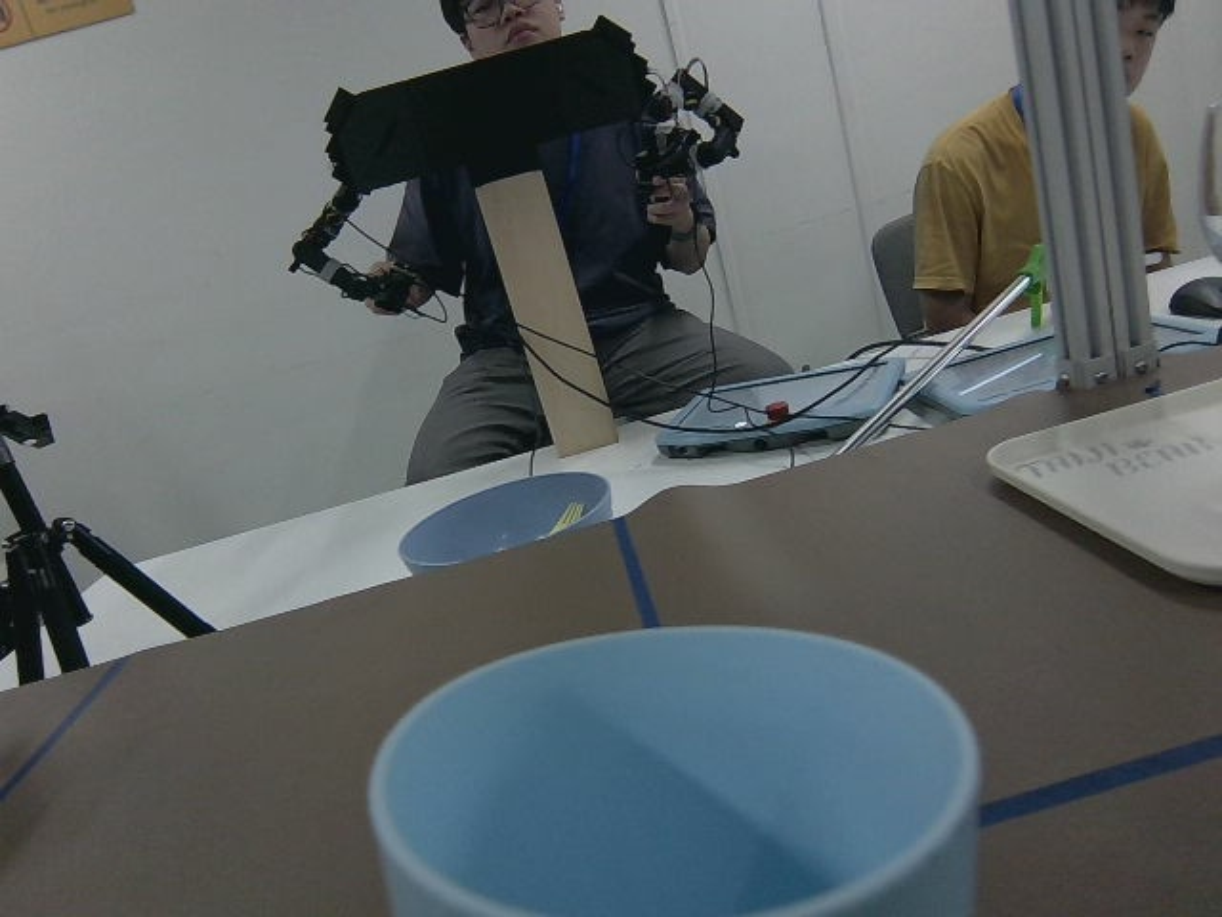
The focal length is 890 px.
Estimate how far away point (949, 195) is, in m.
1.605
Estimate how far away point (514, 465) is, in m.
1.318
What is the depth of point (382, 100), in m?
1.144
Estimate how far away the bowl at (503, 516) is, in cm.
79.6
